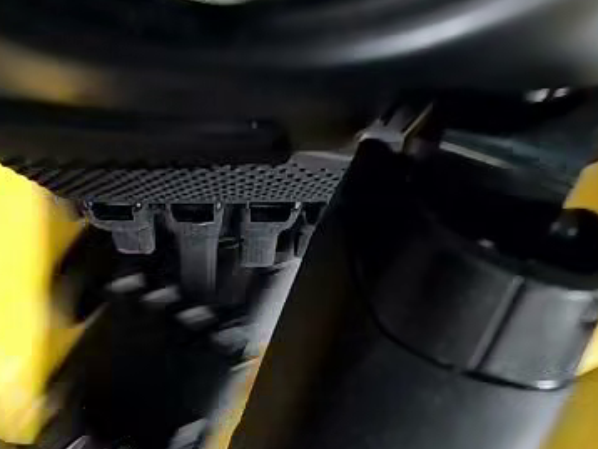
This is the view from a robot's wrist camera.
Prompt: What depth would a depth sensor at the camera report for the spot at (336,164) (inches)?
Response: 3.0 inches.

Prompt: From the camera, how far is the spot at (239,154) (inches)?
Response: 2.4 inches.

Prompt: Tell me the distance between the camera and the spot at (431,446). In inches, please.
Response: 2.4 inches.

Prompt: please estimate depth for the spot at (527,317)
In inches, please.
Response: 2.3 inches.

